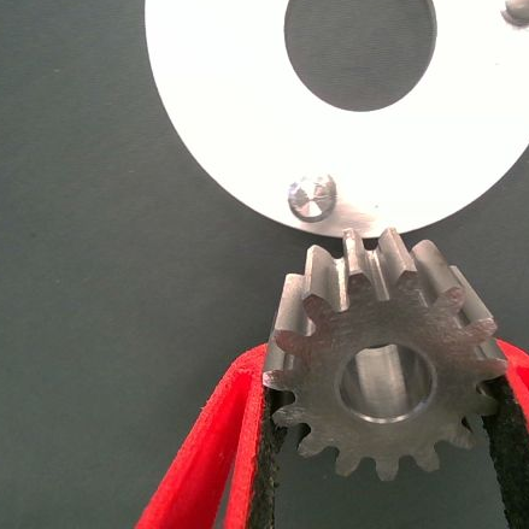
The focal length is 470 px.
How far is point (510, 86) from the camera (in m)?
0.15
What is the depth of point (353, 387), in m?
0.09
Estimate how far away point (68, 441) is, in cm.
18.4
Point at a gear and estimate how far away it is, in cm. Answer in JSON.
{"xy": [353, 353], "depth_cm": 7.6}
